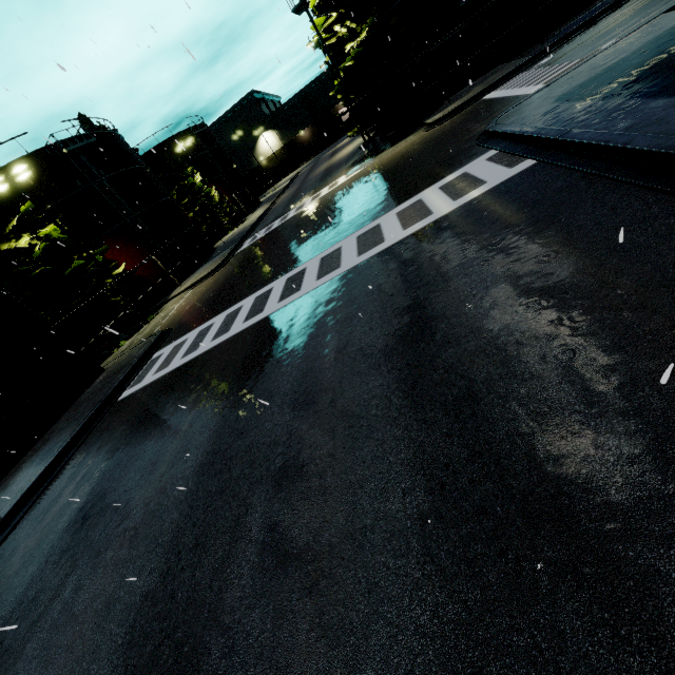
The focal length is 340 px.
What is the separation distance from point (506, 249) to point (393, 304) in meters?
2.07

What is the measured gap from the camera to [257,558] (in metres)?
3.74

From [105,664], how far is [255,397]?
3.88m

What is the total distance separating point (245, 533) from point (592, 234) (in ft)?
19.9

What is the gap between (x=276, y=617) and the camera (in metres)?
3.14

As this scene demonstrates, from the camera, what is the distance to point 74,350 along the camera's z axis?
1569cm

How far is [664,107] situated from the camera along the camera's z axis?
223 inches

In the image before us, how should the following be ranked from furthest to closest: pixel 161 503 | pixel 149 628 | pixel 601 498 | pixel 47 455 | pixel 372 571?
pixel 47 455 > pixel 161 503 > pixel 149 628 > pixel 372 571 > pixel 601 498

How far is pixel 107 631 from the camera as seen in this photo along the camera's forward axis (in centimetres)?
417

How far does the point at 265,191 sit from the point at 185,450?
3087 inches

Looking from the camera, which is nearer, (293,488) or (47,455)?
(293,488)

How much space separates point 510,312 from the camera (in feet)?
14.5

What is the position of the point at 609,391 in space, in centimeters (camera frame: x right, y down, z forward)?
(242, 48, 301)

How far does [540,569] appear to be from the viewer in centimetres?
237

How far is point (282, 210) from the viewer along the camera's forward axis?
95.5 feet

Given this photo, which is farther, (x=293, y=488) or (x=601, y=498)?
(x=293, y=488)

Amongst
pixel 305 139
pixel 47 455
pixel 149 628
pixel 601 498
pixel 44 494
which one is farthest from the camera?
pixel 305 139

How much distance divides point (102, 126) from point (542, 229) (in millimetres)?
45389

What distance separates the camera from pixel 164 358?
12984 mm

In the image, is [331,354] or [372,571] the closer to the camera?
[372,571]

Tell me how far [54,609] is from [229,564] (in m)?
3.55

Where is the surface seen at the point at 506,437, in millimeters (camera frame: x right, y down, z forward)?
(1612, 949, 3215)

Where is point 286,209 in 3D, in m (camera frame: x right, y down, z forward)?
(-4.23, -10.60, 27.91)
